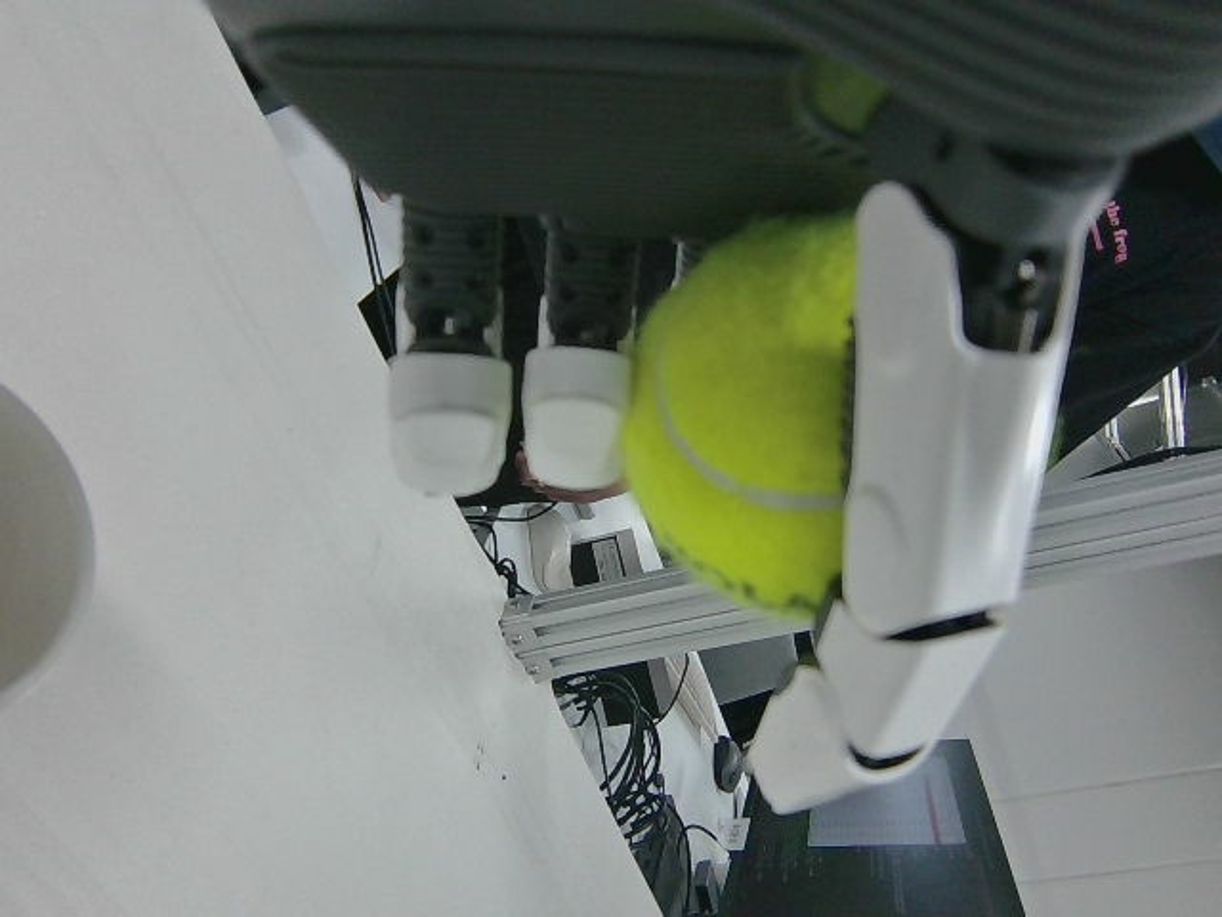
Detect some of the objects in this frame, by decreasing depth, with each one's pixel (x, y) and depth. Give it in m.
black computer monitor: [927, 843], 1.070 m
black cable bundle: [632, 788], 0.939 m
white cup: [46, 533], 0.252 m

